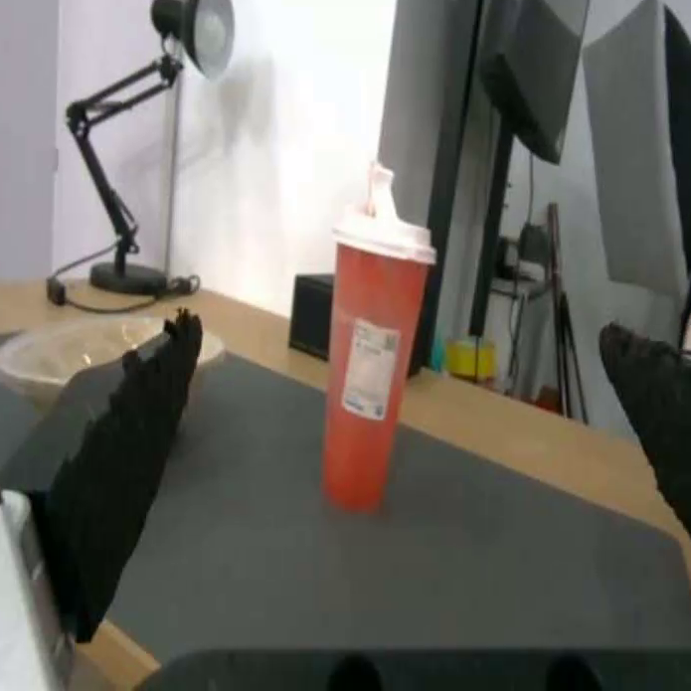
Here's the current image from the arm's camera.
Estimate how far from the lens the red cup at <385, 255> is. Reply in plain English.
The distance from the camera to the red cup at <385, 255> is 37.0 centimeters.
distance from camera to the white bowl? Reply in plain English.
Seen from the camera, the white bowl lies at a depth of 41.9 centimeters.
How wide does the red cup at <385, 255> measure? Reply in plain English.
The red cup at <385, 255> is roughly 6.6 centimeters across.
